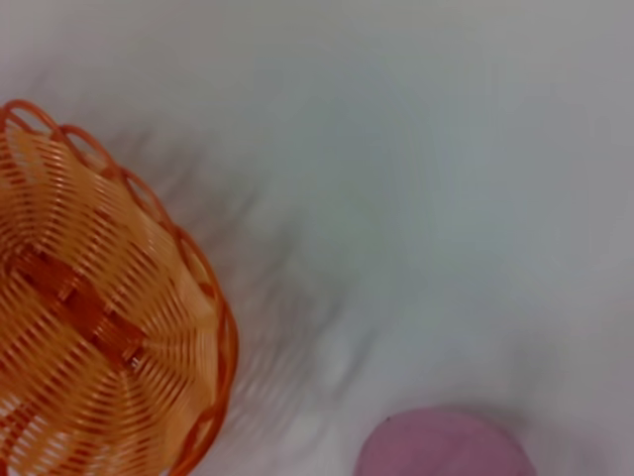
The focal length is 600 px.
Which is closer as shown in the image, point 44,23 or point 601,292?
point 601,292

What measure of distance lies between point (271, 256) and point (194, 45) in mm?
104

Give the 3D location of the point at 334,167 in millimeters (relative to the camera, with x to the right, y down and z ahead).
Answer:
(4, -30, 247)

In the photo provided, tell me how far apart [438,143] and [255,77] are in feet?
0.28

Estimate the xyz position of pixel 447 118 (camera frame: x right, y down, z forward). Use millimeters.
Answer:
(50, -49, 242)

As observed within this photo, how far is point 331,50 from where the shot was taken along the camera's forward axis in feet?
0.84

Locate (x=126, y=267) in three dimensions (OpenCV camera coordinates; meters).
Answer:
(-0.081, 0.011, 0.247)

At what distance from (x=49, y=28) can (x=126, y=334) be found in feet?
0.51

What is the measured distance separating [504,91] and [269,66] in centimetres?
9.9

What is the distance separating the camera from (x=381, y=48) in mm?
253

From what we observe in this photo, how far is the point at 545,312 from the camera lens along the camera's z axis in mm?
220

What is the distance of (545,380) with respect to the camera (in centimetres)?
21.5

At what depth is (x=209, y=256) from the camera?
0.817ft

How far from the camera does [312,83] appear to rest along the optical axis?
0.840 ft

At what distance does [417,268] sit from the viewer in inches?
9.13

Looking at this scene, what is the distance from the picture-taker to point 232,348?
0.24 metres

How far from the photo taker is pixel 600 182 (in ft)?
0.74

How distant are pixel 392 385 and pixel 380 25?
14.8 centimetres

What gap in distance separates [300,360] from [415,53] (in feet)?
0.44

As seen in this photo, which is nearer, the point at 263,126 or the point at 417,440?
the point at 417,440
